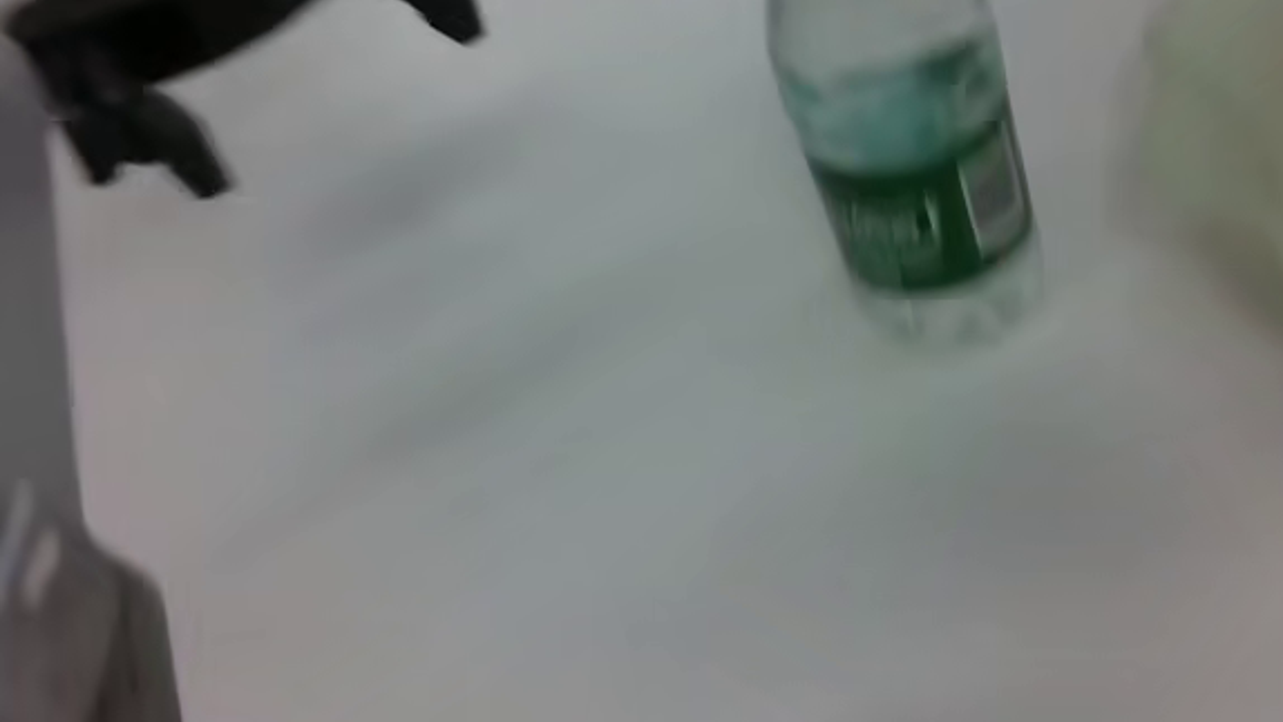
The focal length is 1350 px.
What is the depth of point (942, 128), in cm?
35.5
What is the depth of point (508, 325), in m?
0.47
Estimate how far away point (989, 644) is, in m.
0.34
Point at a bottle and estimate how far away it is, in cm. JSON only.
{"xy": [908, 130], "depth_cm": 35.4}
